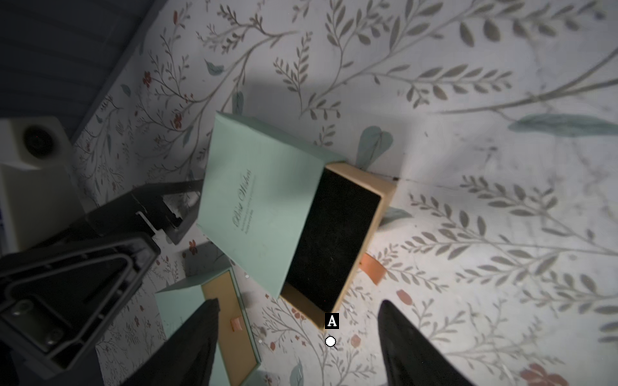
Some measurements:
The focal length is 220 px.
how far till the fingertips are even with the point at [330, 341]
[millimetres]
37
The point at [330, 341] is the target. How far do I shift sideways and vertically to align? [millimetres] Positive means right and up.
23, -82
